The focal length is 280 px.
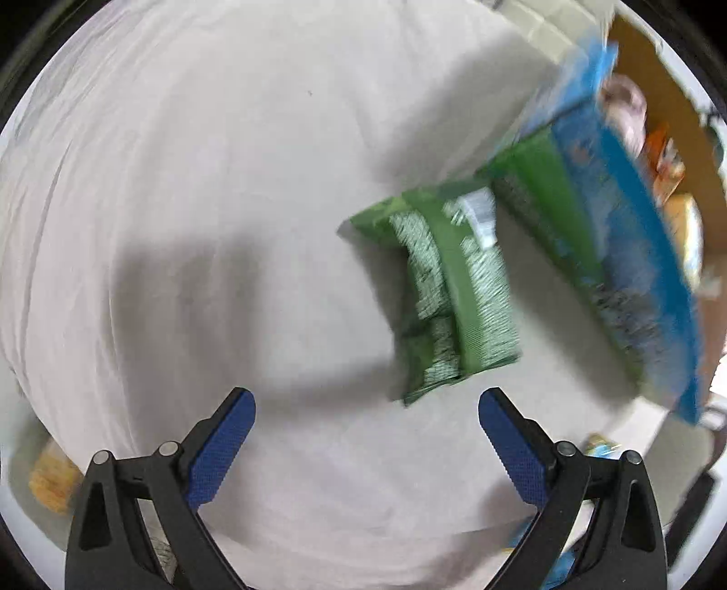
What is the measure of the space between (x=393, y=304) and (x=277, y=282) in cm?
6.2

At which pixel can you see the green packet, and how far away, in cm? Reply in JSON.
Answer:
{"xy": [450, 291], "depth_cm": 12.3}

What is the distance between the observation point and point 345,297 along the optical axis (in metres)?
0.14

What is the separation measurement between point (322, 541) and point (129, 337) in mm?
199

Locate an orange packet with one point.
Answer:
(666, 166)

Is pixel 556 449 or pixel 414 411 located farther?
pixel 414 411

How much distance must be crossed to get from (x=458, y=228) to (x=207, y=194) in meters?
0.13

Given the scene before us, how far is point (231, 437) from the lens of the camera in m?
0.08

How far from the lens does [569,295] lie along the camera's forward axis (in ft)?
0.53

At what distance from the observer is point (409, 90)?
0.14 metres

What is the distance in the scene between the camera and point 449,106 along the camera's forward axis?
0.460 feet

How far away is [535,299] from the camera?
15.9 centimetres

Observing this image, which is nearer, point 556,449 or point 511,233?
point 556,449

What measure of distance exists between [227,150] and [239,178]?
0.83 inches

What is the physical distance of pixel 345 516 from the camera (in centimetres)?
15.6

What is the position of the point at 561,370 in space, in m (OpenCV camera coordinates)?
(0.147, 0.046, 0.168)

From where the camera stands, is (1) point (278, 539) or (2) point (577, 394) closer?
(1) point (278, 539)

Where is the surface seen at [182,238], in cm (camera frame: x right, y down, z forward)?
(-10.2, -3.9, 12.8)

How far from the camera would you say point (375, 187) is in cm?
14.0
